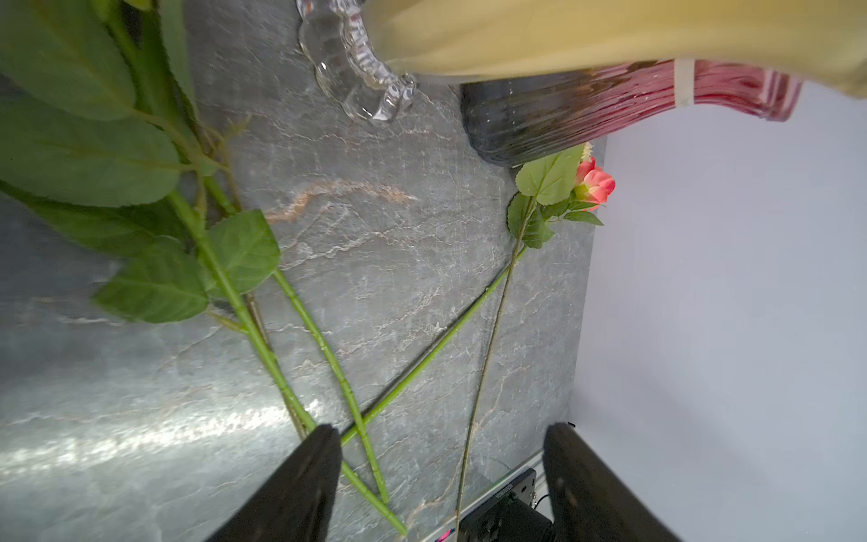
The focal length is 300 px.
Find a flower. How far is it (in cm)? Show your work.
Pixel: (594, 183)
Opposite edges: (576, 195), (606, 173)
Size in the image = √((606 − 576)² + (195 − 173)²) = 37 px
Real size ≈ 5.6 cm
Depth = focal length × real size ÷ size in the image = 300 × 5.6 ÷ 37 = 45.4 cm
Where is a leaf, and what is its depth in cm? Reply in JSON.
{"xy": [155, 292], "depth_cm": 11.8}
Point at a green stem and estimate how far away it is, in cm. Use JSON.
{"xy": [185, 211], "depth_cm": 13.2}
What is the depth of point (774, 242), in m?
0.485
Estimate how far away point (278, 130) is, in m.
0.174
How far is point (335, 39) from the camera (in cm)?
18.5
